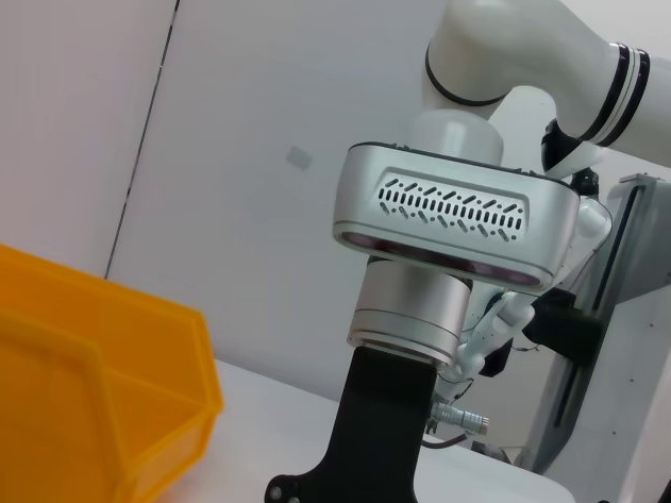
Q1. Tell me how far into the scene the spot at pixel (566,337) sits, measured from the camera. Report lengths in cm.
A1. about 188 cm

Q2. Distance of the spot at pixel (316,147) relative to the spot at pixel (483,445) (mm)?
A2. about 1706 mm

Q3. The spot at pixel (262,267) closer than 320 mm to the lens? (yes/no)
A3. no

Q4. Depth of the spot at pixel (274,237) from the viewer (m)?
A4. about 0.77 m

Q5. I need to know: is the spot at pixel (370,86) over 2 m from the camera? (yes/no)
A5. no

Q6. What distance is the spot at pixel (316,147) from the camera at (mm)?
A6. about 761 mm

